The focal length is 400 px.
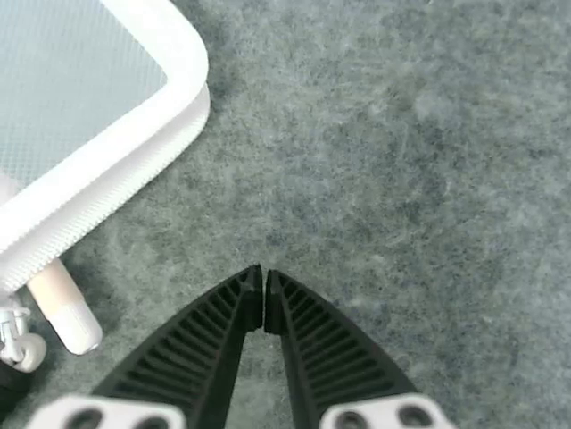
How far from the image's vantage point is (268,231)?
0.142 m

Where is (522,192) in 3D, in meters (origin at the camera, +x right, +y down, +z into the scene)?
(0.079, -0.008, 0.139)

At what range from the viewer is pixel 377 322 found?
0.449 ft

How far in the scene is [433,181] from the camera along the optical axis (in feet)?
0.464

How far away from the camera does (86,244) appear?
146 mm

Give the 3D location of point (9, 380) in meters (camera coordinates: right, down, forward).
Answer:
(-0.092, 0.053, 0.129)

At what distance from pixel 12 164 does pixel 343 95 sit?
0.121 m

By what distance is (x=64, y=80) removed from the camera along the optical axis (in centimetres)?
14.6

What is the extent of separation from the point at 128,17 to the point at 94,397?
0.414 ft

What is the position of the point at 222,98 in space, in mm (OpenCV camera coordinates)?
(-26, -43, 149)

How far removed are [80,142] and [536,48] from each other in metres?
0.166

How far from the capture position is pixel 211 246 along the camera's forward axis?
143mm

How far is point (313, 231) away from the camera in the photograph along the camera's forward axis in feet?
0.465

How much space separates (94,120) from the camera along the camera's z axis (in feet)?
0.470

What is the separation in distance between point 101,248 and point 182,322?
5.9 cm

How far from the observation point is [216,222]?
5.66 inches

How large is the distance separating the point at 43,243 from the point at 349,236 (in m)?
0.098
